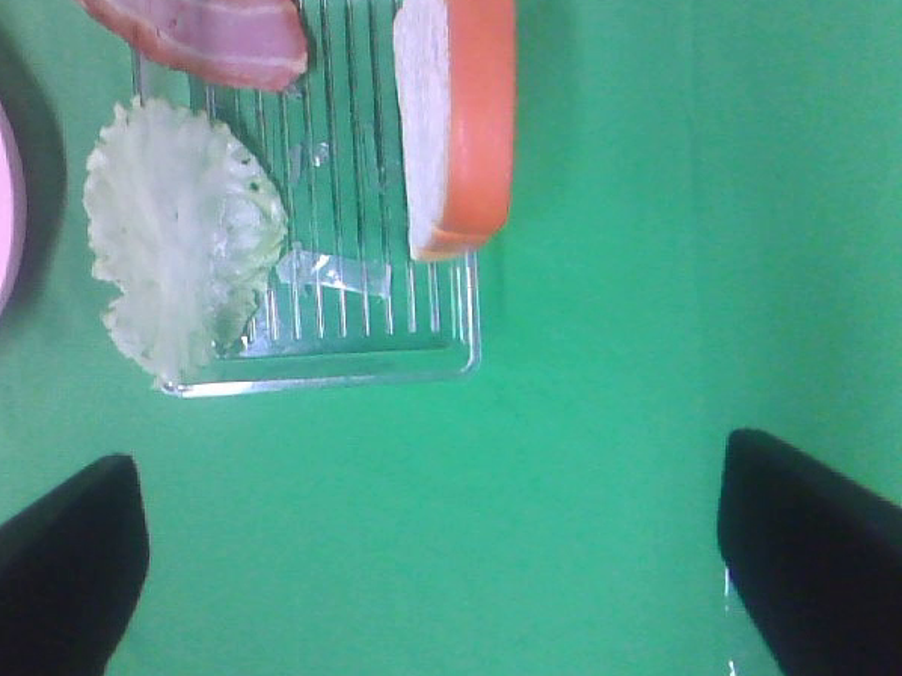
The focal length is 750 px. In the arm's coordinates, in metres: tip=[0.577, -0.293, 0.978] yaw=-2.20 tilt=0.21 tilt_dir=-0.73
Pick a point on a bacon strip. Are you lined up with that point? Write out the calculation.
Bacon strip: pixel (233, 33)
Where the gripper would land: (396, 289)
Gap right in the picture ≈ -0.074 m
Gap up in the picture ≈ 0.114 m
Picture right, in the arm's axes = (cos(yaw), sin(yaw)) = (cos(-2.20), sin(-2.20)) = (-0.589, -0.808)
Picture up, in the arm's axes = (-sin(yaw), cos(yaw)) = (0.808, -0.589)
Move = gap right × picture right + gap up × picture up = -0.074 × (-0.589, -0.808) + 0.114 × (0.808, -0.589) = (0.136, -0.007) m
Goal = tip + move = (0.577, -0.293) + (0.136, -0.007) = (0.713, -0.300) m
Length of the move = √(0.136² + (-0.007)²) = 0.136 m
Lined up (within 0.02 m)? 0.136 ≥ 0.02, so no
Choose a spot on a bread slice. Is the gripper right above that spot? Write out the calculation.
Bread slice: pixel (454, 32)
Where the gripper would land: (396, 289)
Gap right in the picture ≈ 0.012 m
Gap up in the picture ≈ 0.088 m
Picture right, in the arm's axes = (cos(yaw), sin(yaw)) = (cos(-2.20), sin(-2.20)) = (-0.589, -0.808)
Picture up, in the arm's axes = (-sin(yaw), cos(yaw)) = (0.808, -0.589)
Move = gap right × picture right + gap up × picture up = 0.012 × (-0.589, -0.808) + 0.088 × (0.808, -0.589) = (0.064, -0.062) m
Goal = tip + move = (0.577, -0.293) + (0.064, -0.062) = (0.641, -0.355) m
Length of the move = √(0.064² + (-0.062)²) = 0.089 m
Lined up (within 0.02 m)? 0.089 ≥ 0.02, so no
